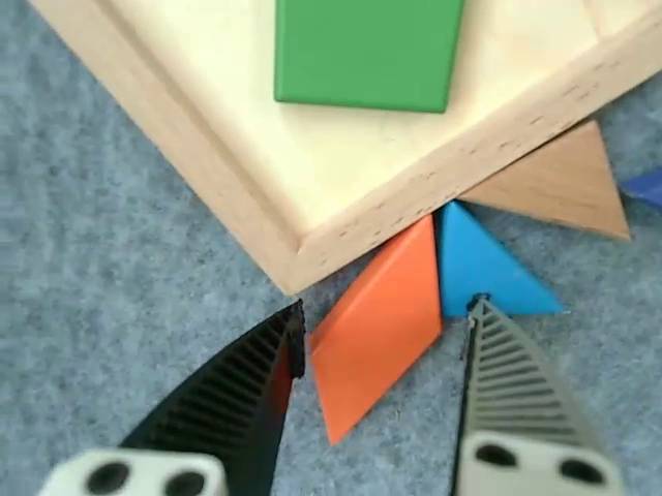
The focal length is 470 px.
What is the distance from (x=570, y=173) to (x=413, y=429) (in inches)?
3.51

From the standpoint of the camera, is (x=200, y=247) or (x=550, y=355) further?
(x=550, y=355)

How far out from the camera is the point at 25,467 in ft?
0.467

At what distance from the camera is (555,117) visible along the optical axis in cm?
9.9

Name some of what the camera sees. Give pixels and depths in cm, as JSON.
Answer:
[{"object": "tan triangle", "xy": [559, 186], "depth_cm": 10.6}, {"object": "blue triangle", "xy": [481, 274], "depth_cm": 11.6}, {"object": "orange parallelogram", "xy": [379, 326], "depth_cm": 11.6}]

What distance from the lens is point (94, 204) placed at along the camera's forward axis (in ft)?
0.357

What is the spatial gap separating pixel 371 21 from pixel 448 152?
0.032 meters

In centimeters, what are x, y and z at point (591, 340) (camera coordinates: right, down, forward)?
(7.6, 2.7, 13.7)

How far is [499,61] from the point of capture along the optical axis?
3.83 inches

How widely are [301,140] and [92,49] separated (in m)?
0.043

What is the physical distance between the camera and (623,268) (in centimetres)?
12.7

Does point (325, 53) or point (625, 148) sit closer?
point (325, 53)

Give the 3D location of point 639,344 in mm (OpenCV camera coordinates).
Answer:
(92, 29, 139)

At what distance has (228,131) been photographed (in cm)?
10.2

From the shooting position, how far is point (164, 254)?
11.6 cm

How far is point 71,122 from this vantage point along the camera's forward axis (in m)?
0.101

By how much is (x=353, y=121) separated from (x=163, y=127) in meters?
0.040

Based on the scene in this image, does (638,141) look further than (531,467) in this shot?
Yes
